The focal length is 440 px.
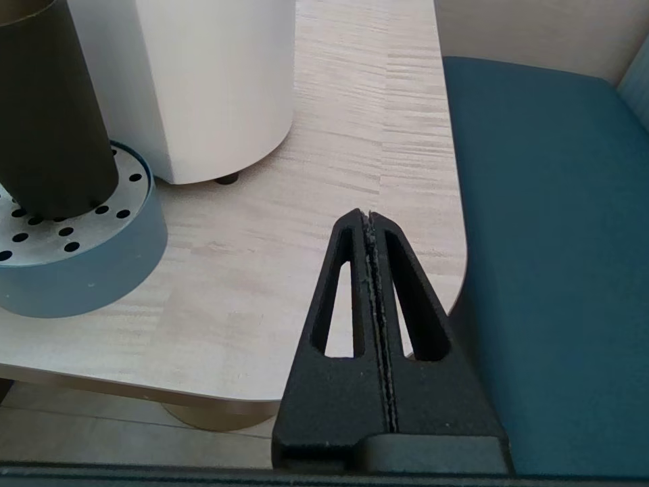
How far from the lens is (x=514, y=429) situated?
0.491 m

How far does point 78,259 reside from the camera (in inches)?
9.07

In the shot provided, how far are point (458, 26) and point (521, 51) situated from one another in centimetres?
19.9

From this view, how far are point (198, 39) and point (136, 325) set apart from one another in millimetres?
176

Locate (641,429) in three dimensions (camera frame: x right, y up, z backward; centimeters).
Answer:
(36.3, -21.3, -48.5)

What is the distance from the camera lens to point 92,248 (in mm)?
231

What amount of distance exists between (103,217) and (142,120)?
82 mm

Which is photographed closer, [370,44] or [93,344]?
[93,344]

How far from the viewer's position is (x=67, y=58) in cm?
20.4

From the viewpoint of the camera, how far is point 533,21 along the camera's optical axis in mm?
1198

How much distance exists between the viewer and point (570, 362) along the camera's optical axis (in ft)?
1.768

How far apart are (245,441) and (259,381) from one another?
0.792 meters

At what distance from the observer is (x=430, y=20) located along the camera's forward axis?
60.7 cm

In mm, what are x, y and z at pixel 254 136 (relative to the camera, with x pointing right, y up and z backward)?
(-53, 81, -329)

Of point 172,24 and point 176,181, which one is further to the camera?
point 176,181

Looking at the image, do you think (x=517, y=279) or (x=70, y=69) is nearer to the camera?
(x=70, y=69)

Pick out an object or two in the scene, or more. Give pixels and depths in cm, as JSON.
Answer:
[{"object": "cup", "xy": [19, 114], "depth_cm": 19.8}]

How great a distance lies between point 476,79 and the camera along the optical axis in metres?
1.031
